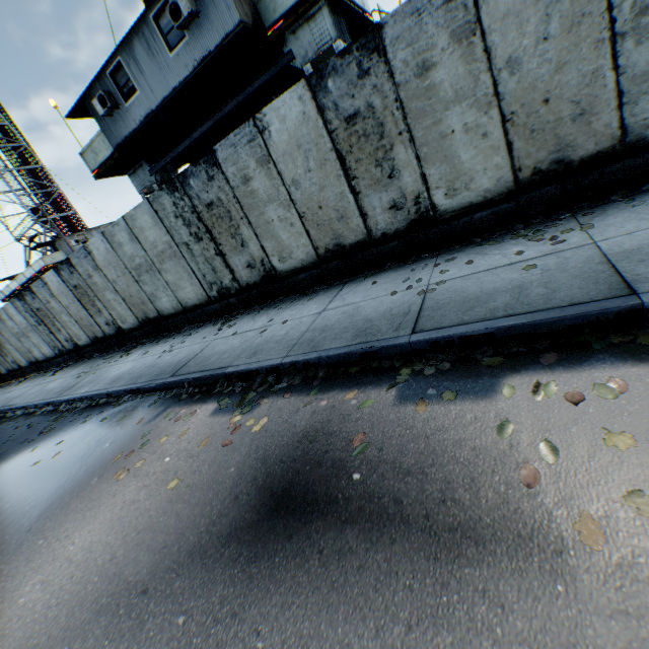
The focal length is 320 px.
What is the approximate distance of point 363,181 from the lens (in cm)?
575

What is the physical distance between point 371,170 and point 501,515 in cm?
532

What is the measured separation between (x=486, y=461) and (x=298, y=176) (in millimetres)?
5692

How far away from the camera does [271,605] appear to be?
6.37 ft

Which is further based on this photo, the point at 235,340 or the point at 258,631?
the point at 235,340

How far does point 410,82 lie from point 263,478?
559cm

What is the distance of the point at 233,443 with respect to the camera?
3641mm

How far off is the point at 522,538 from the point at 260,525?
1778 mm

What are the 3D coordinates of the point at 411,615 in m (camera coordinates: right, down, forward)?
(0.43, 1.45, 1.61)

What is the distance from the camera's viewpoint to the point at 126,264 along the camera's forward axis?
953 centimetres

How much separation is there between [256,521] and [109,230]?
9491 mm

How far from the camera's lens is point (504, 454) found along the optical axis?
2.13m

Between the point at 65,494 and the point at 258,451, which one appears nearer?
the point at 258,451

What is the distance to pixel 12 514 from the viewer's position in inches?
177

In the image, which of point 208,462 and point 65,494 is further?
point 65,494

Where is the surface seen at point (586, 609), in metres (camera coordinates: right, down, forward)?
(1.11, 1.21, 1.37)

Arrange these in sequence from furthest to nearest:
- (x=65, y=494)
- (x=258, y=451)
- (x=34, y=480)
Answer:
(x=34, y=480)
(x=65, y=494)
(x=258, y=451)

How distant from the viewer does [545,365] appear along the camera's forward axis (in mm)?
2652

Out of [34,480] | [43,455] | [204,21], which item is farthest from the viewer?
[204,21]

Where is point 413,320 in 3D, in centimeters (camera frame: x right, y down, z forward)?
(107, -4, 390)

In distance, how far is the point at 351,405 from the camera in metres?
3.32

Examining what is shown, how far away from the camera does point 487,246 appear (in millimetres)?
4961

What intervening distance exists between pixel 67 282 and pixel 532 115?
45.1ft
